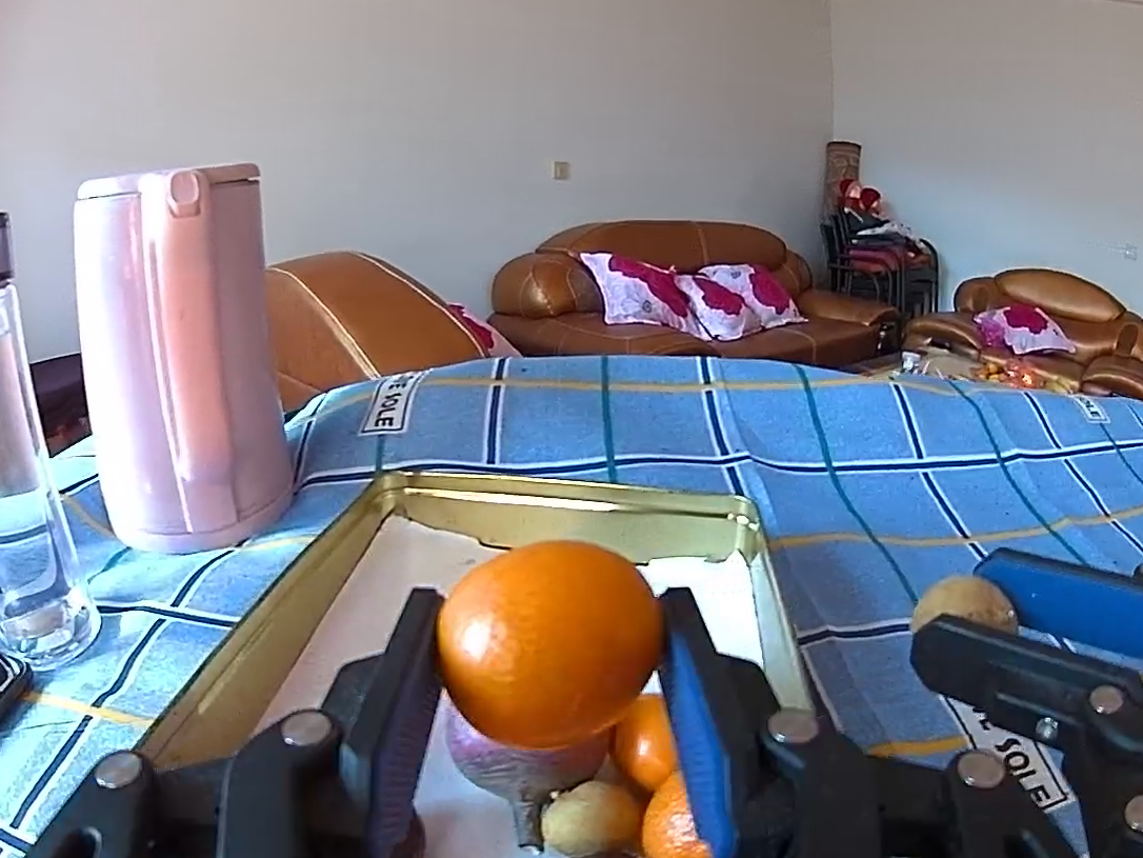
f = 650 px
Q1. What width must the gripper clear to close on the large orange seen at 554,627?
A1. To grasp the large orange seen at 554,627, the gripper must open about 3.7 cm.

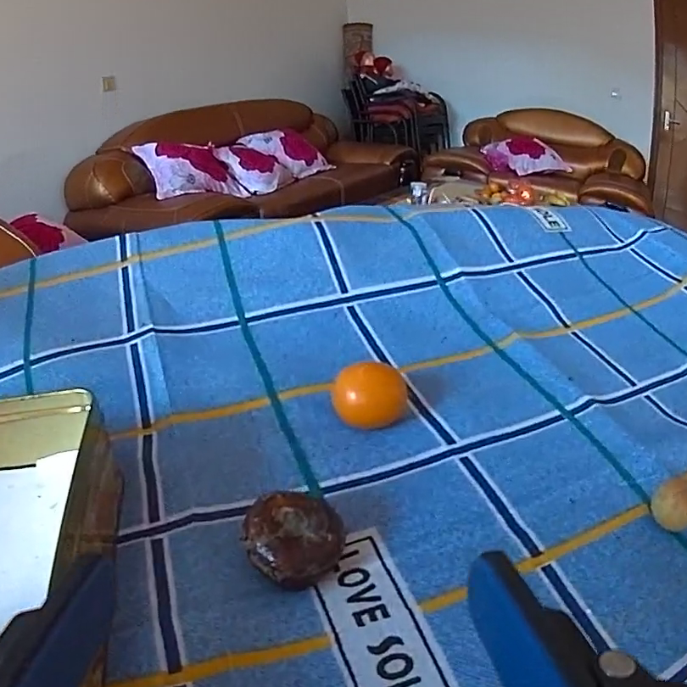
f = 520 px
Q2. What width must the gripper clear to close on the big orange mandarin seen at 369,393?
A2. To grasp the big orange mandarin seen at 369,393, the gripper must open about 4.0 cm.

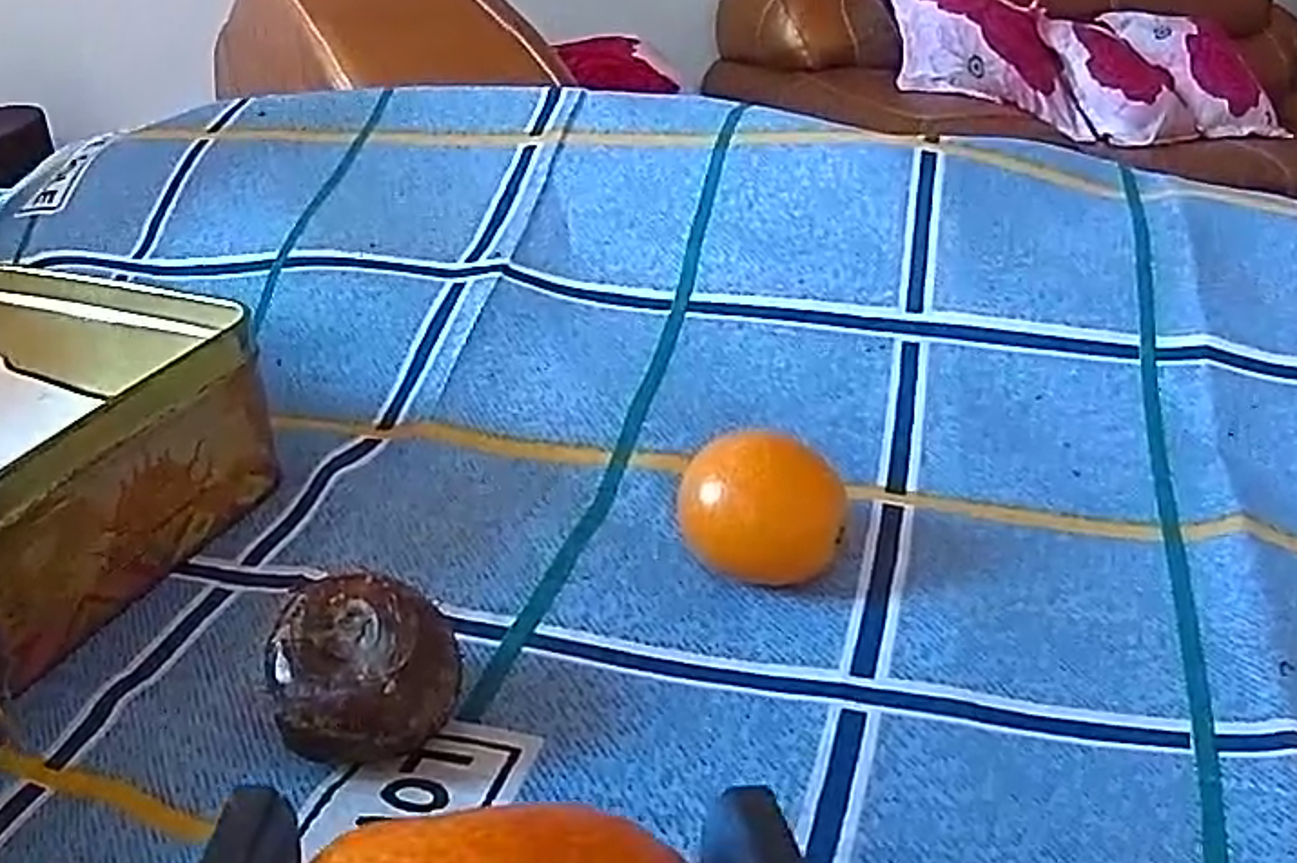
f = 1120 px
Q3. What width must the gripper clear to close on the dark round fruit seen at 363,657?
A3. To grasp the dark round fruit seen at 363,657, the gripper must open about 3.8 cm.

